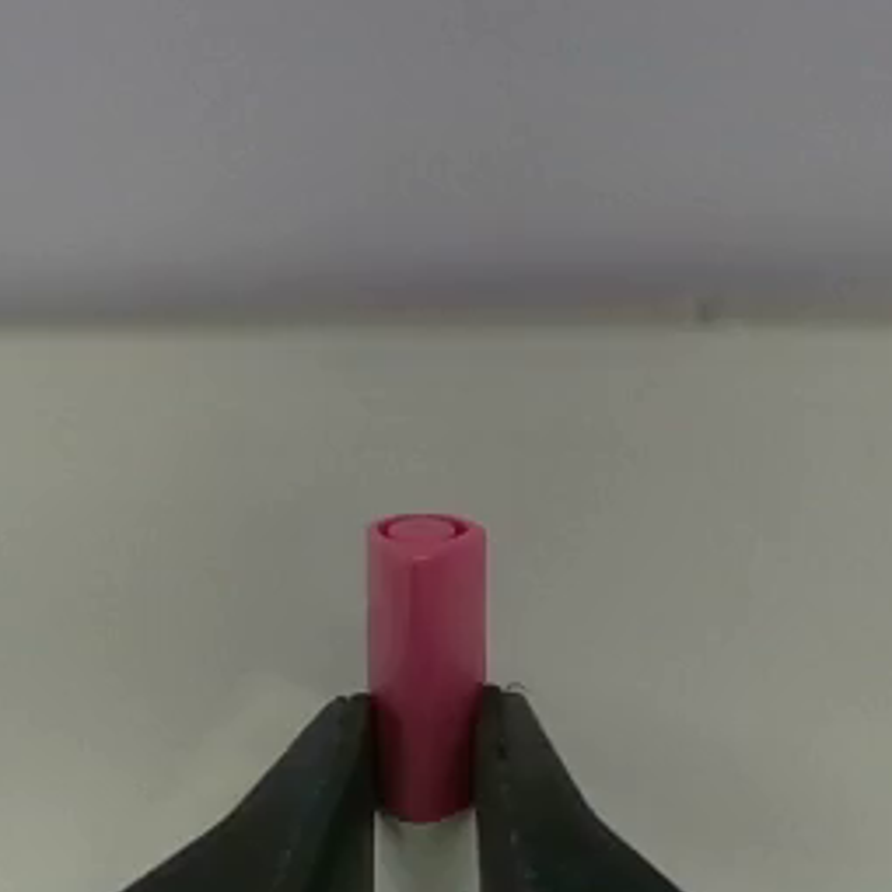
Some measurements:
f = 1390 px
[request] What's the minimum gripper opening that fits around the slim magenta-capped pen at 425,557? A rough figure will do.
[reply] about 11 millimetres
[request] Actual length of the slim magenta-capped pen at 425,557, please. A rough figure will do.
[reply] about 31 millimetres
